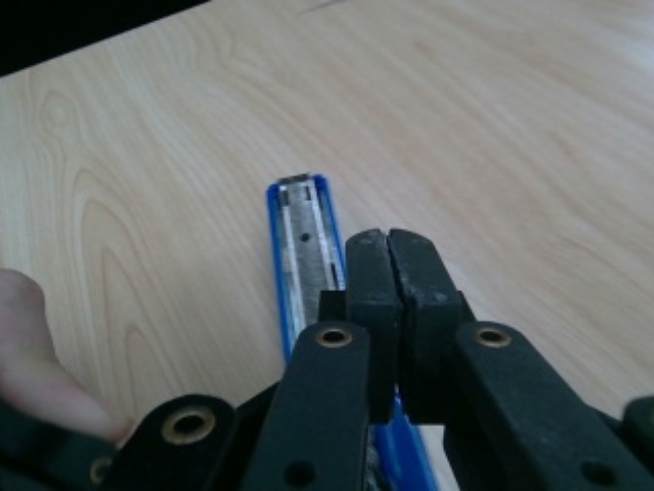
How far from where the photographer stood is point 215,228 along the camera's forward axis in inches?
8.67

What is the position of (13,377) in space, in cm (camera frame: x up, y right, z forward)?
(-2.8, -6.7, 9.9)

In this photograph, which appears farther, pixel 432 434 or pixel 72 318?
pixel 72 318

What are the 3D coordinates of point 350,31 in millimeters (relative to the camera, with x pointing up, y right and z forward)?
(151, 17, 313)

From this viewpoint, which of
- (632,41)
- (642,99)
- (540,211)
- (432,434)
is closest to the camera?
(432,434)

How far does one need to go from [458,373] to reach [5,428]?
3.41 inches

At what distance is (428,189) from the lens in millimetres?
216

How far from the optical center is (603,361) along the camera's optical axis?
0.512 feet

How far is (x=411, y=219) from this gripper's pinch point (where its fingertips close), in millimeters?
100

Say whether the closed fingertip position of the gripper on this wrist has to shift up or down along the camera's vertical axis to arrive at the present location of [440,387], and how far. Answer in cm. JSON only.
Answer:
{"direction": "down", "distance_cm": 1.8}

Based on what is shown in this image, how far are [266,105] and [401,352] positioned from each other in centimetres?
22.7

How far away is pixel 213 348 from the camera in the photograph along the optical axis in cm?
18.2

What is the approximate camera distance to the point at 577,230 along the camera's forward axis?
0.19 metres

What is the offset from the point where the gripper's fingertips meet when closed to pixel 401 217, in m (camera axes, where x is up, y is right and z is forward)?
(0.019, 0.021, 0.097)

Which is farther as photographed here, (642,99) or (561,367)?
(642,99)

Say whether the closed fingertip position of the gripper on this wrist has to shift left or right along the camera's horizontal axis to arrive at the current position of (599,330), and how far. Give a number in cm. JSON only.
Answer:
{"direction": "right", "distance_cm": 8.9}

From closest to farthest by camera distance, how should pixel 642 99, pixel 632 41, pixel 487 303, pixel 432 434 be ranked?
pixel 432 434, pixel 487 303, pixel 642 99, pixel 632 41

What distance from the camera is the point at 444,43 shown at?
0.29 metres

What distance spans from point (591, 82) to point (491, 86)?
0.06 metres

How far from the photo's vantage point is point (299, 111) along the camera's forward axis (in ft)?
0.87

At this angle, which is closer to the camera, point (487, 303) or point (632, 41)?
point (487, 303)

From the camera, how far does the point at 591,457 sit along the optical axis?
0.05 meters

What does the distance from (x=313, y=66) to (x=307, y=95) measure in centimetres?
3.1

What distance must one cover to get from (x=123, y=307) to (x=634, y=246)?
0.22 m

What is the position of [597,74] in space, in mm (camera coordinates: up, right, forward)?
(100, 159, 251)

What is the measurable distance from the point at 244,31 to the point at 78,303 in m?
0.23

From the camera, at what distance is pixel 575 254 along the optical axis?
183mm
